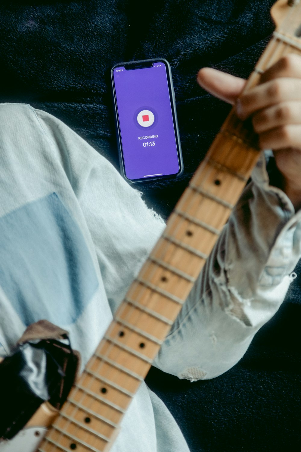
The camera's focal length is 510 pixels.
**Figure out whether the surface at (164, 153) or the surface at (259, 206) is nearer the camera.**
The surface at (259, 206).

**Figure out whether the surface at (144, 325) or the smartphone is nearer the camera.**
The surface at (144, 325).

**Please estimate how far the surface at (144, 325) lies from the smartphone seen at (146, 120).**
33.8 centimetres.

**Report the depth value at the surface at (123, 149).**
63.0 centimetres.

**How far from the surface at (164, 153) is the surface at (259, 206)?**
26.3 centimetres.

